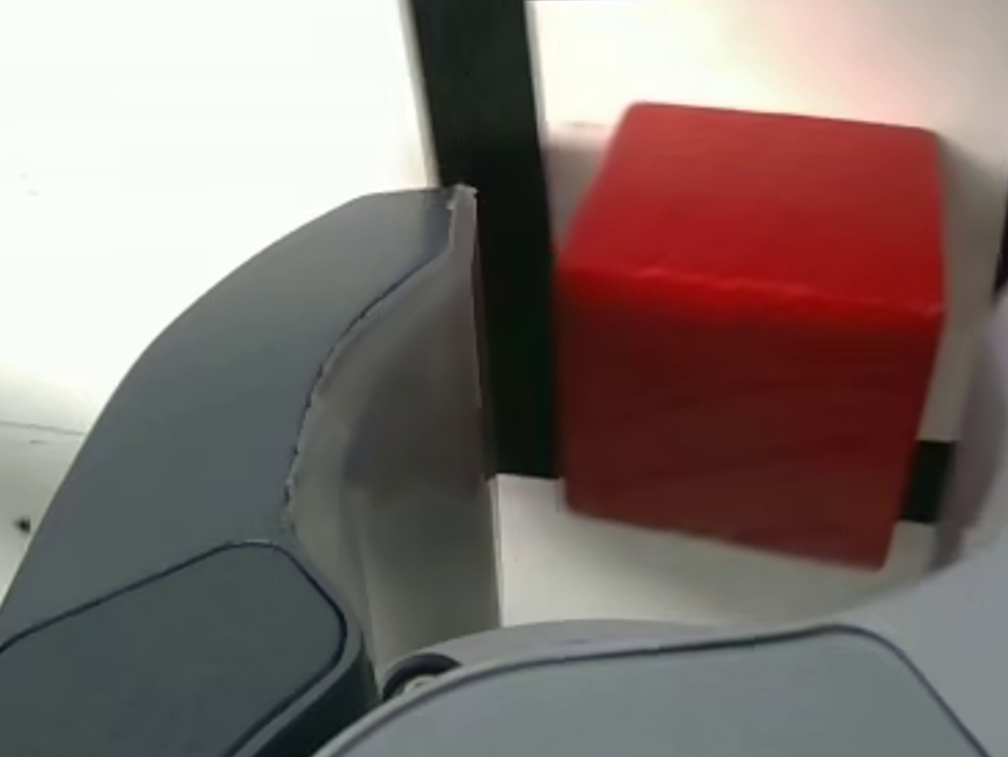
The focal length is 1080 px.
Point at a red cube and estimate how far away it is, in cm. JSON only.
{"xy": [750, 268], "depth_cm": 11.2}
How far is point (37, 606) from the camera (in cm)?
7.3
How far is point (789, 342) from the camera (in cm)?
11.0
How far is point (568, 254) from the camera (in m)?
0.117
